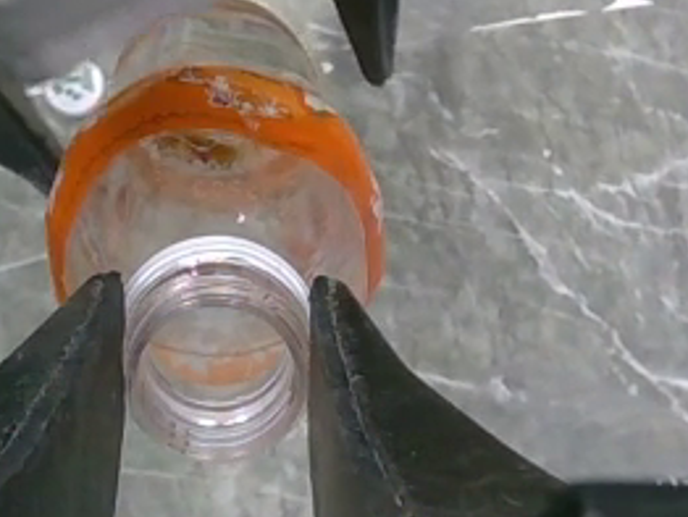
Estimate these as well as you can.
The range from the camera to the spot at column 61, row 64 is 5.2 inches.
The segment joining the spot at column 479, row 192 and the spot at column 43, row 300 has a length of 8.9 inches.
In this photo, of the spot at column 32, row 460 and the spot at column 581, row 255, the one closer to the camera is the spot at column 32, row 460.
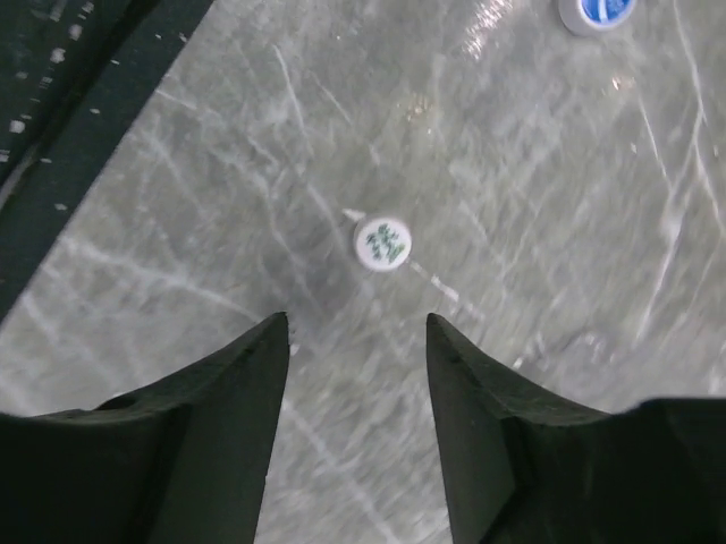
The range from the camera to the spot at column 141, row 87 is 8.1 inches.
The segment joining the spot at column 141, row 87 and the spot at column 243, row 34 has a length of 2.2 inches.
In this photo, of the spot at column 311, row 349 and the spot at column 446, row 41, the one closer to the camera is the spot at column 446, row 41.
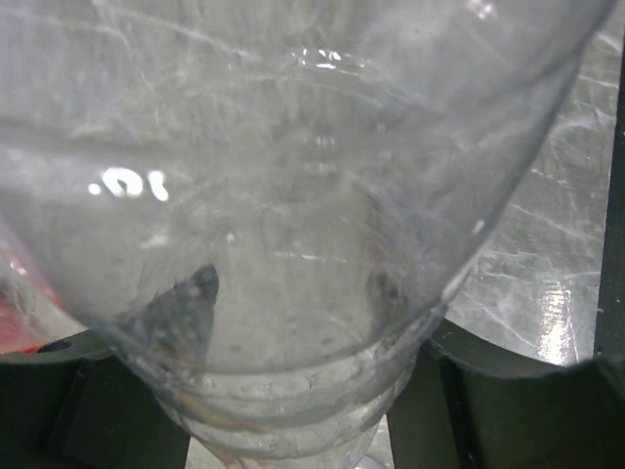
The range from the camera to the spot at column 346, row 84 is 11.1 inches.
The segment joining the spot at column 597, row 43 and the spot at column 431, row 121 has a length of 4.0 inches.
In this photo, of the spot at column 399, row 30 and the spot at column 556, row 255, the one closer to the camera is the spot at column 556, row 255.
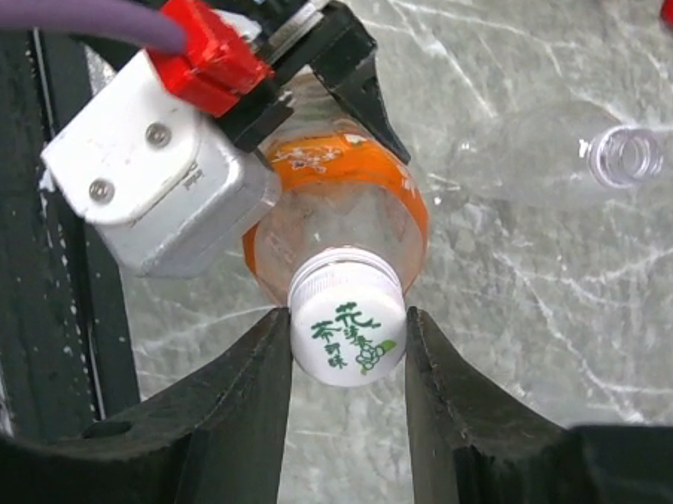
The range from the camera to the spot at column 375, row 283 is 5.6 inches.
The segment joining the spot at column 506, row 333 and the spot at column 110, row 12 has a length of 18.0 inches.
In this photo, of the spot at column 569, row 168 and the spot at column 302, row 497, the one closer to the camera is the spot at column 569, row 168.
